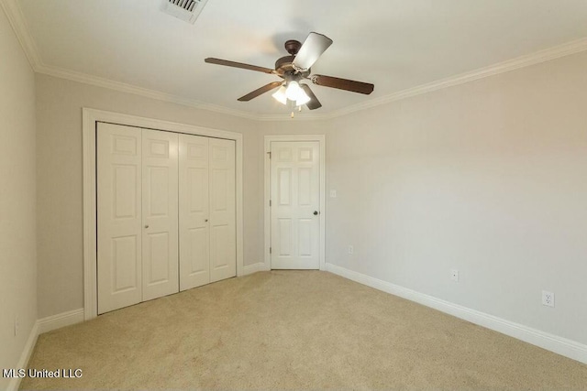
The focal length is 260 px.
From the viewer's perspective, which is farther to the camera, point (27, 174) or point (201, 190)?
point (201, 190)

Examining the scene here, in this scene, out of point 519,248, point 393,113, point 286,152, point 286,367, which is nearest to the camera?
point 286,367

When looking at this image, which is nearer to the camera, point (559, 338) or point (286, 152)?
point (559, 338)

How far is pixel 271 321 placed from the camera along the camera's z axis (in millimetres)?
2498

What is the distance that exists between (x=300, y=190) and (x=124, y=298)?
8.35 feet

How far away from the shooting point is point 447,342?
7.08 feet

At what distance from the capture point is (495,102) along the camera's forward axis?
7.72 feet

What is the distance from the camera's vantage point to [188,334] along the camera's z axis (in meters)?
2.28

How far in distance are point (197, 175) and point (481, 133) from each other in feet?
10.3

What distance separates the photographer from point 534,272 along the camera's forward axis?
217cm

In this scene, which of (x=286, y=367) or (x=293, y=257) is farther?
(x=293, y=257)

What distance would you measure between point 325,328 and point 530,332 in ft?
5.59

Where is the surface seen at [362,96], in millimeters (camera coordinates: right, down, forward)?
(827, -1183, 3109)

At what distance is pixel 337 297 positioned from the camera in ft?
10.0

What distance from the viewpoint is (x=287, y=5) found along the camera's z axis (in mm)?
1559

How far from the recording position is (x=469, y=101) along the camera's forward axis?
8.23 ft

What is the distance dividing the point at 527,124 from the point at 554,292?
1.39m

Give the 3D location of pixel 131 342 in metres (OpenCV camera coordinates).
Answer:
(-1.36, 1.23, 2.18)

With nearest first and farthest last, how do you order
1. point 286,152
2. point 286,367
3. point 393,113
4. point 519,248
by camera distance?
point 286,367, point 519,248, point 393,113, point 286,152

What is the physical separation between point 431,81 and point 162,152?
3.03 metres

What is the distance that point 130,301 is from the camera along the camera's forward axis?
2824 millimetres

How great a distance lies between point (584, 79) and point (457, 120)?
2.81 feet

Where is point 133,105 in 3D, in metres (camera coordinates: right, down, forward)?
(-1.73, -0.97, 2.81)
